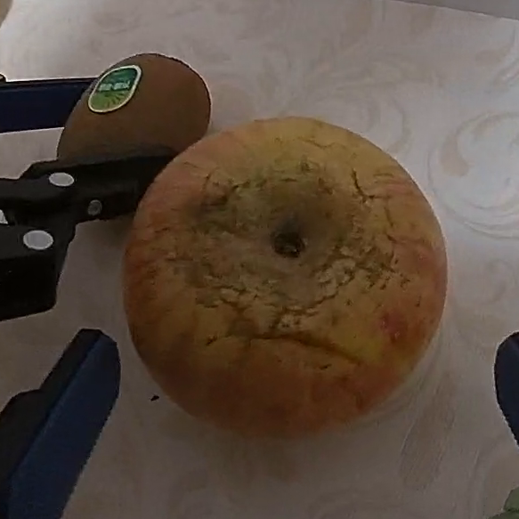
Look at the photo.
Hit the kiwi from its right side, as seen in the image: would it move toward the picture's middle? -> No
If this photo were rotated 360 degrees, which side would the kiwi be on, left or right? -> Left
